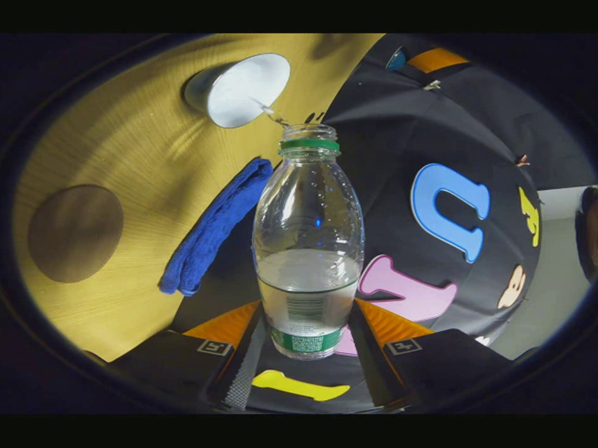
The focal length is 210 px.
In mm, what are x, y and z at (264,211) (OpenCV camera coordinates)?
(-18, -8, 105)

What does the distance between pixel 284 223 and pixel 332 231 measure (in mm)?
24

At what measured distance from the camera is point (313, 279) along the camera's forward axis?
99 millimetres

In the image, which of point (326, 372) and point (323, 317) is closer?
point (323, 317)

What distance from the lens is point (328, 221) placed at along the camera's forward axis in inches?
3.85

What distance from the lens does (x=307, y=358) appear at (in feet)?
0.39

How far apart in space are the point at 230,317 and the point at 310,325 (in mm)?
50

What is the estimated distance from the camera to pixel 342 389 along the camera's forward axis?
15.17 inches

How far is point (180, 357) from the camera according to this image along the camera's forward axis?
55 mm

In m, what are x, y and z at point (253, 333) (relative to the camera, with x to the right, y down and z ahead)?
(-0.025, 0.067, 0.095)

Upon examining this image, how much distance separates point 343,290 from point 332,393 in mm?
591

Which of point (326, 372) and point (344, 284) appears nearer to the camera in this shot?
point (344, 284)

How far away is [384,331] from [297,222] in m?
0.08

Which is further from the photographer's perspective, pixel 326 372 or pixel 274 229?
pixel 326 372

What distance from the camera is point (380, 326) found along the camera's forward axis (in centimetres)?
9.6

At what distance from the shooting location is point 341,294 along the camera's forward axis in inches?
4.12

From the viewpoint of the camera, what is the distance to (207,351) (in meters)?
0.06
